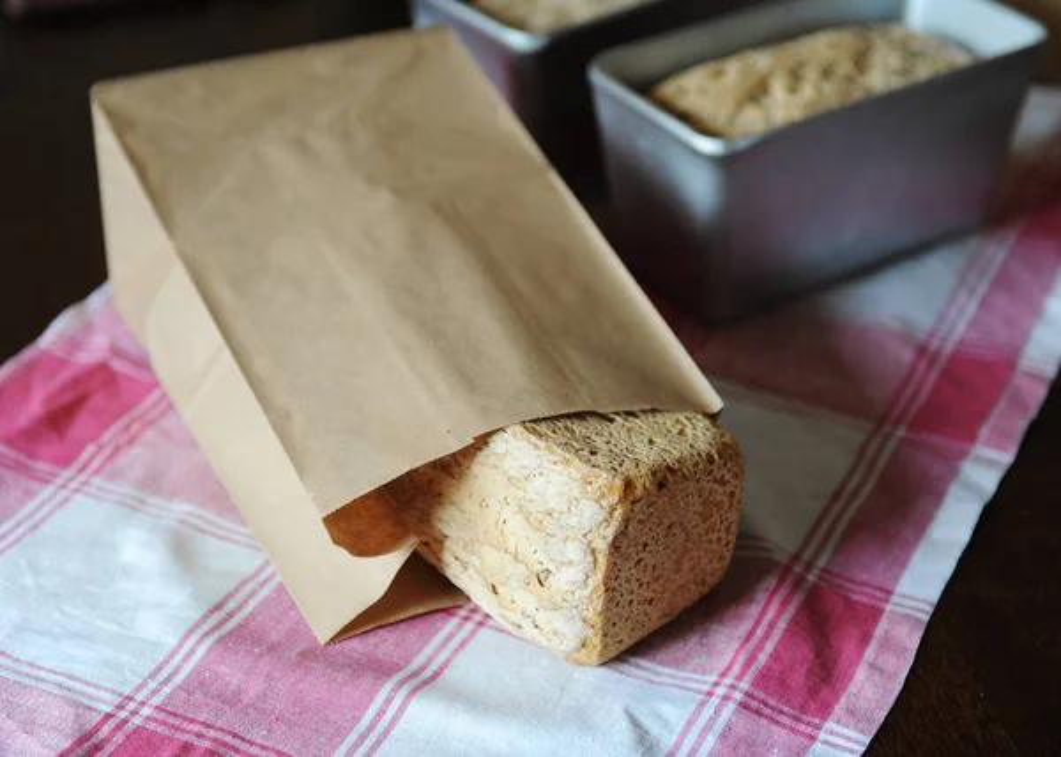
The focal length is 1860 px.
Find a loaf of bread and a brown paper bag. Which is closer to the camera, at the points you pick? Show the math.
Loaf of bread: pixel (582, 522), depth ~ 83.6 cm
Brown paper bag: pixel (358, 290), depth ~ 92.3 cm
Comparison: 83.6 < 92.3
Answer: loaf of bread
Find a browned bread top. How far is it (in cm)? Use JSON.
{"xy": [805, 76], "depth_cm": 109.2}
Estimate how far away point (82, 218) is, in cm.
117.8
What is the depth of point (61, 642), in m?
0.900
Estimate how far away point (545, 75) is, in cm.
115.9
